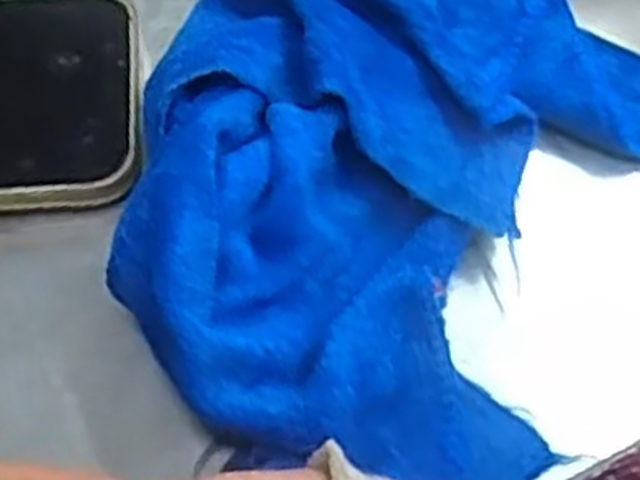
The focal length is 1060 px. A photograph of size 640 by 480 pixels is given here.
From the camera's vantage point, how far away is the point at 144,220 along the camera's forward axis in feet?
0.894

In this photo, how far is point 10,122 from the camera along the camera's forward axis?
12.39 inches

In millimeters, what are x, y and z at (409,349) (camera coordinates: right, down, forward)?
(24, 29, 280)

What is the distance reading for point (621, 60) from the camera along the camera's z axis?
0.341 m

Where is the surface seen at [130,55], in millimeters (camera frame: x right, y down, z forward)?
(-59, -57, 326)

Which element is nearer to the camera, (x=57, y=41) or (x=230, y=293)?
(x=230, y=293)

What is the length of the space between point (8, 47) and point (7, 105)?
0.92 inches

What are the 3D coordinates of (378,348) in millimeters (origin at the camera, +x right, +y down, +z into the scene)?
(15, 28, 276)

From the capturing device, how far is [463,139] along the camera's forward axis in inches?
12.22

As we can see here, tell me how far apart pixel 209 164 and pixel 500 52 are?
10.1 cm

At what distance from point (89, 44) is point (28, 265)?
2.86 inches

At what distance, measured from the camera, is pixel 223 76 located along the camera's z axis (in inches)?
11.37

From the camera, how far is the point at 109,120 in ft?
1.043

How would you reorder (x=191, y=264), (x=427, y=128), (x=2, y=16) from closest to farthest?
1. (x=191, y=264)
2. (x=427, y=128)
3. (x=2, y=16)

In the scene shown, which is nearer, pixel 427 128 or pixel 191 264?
pixel 191 264

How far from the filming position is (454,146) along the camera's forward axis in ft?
1.011

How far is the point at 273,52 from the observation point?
30.5 centimetres

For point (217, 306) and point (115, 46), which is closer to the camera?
point (217, 306)

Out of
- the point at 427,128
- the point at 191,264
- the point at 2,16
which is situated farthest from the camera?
the point at 2,16

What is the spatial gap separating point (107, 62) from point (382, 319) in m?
0.122

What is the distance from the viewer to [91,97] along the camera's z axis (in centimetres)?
32.0

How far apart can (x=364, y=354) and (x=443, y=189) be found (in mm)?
58
